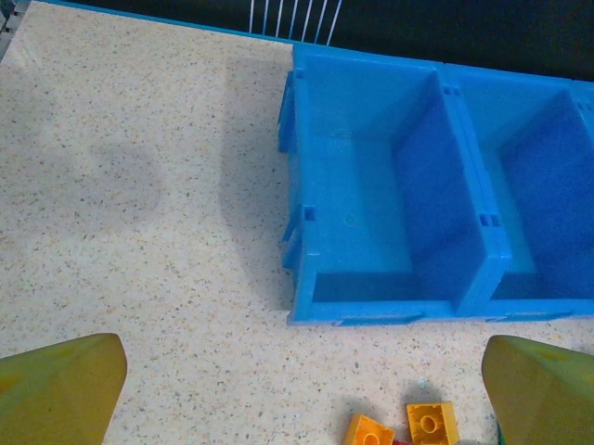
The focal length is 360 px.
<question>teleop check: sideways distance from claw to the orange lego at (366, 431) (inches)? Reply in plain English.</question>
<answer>The left/right gap between the gripper fingers and the orange lego at (366, 431) measures 2 inches right.</answer>
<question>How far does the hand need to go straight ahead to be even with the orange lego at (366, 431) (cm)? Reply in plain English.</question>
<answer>The fingertips would draw even with the orange lego at (366, 431) after a forward move of 12 centimeters.</answer>
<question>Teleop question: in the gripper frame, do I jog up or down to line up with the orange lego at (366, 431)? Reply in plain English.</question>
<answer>To aim directly at the orange lego at (366, 431), the end effector must shift, in its own frame, down.</answer>
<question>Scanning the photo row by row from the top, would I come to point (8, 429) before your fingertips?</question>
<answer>No.</answer>
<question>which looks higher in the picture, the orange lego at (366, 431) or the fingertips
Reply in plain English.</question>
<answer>In the picture, the fingertips appear higher than the orange lego at (366, 431).</answer>
